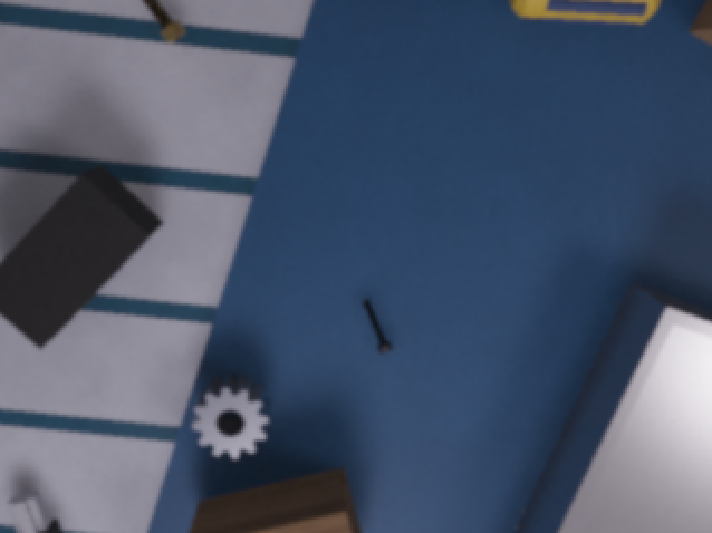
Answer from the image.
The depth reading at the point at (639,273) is 33.4 cm.
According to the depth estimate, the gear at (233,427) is 33.3 cm from the camera.
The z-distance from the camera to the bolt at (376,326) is 33.1 cm.
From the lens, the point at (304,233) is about 32.7 cm away.
